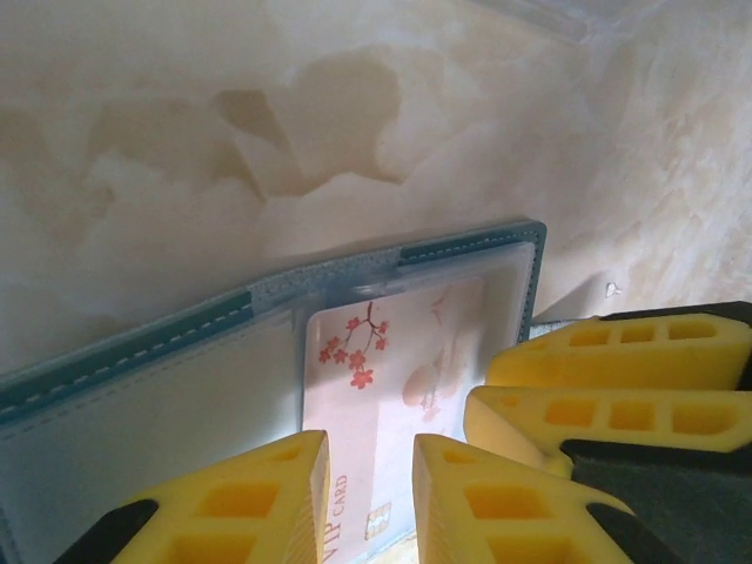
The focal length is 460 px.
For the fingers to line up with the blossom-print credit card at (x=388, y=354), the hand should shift 4 mm to the right.
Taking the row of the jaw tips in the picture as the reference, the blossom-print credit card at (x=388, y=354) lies above it.
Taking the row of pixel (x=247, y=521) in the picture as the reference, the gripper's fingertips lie above it.
